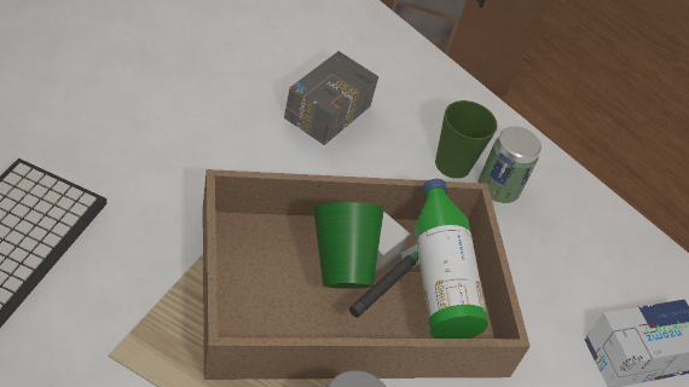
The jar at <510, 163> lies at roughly 1.261 m from the camera.
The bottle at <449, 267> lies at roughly 1.071 m from the camera.
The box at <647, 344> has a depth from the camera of 1.117 m.
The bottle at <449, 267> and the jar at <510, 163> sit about 0.255 m from each other.
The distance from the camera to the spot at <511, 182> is 1.284 m.
